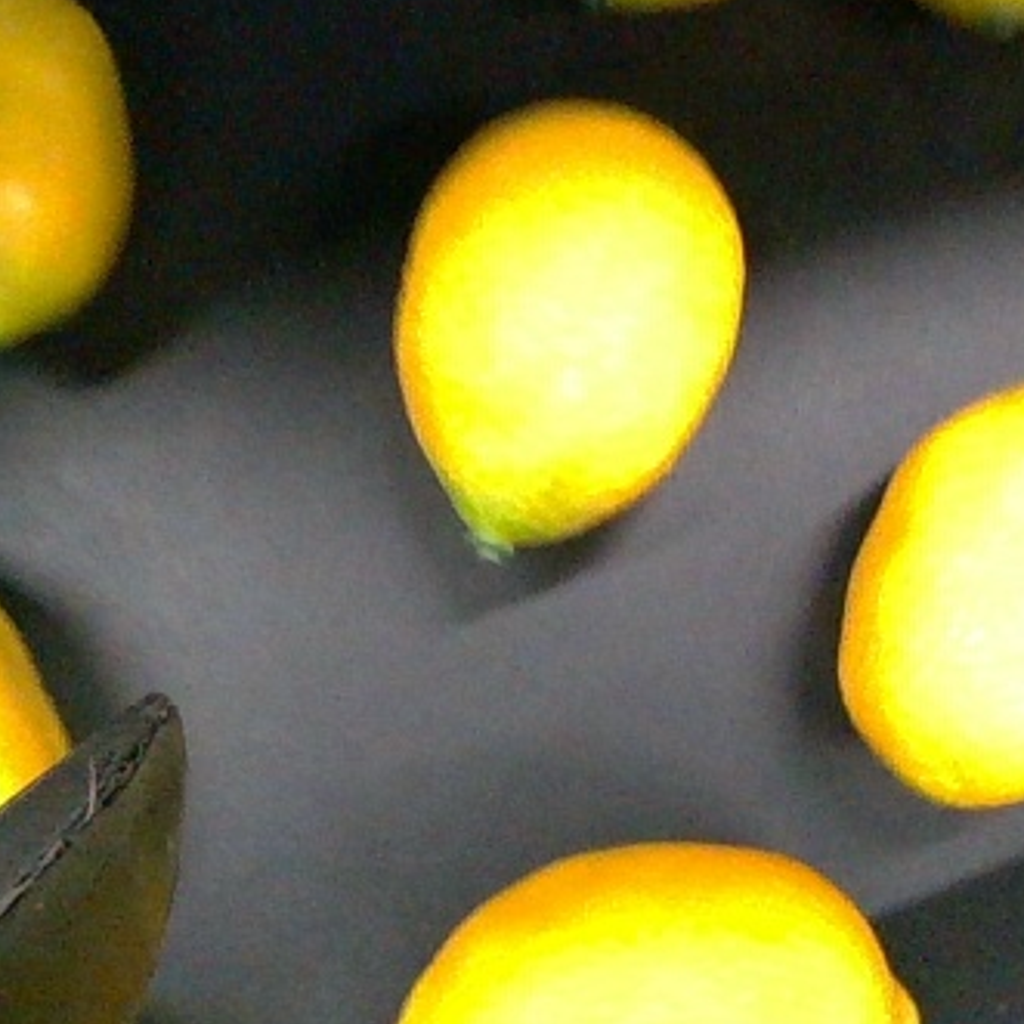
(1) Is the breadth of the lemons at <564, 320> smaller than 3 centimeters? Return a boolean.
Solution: False
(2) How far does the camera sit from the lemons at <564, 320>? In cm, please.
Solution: Estimated at 20.4 centimeters.
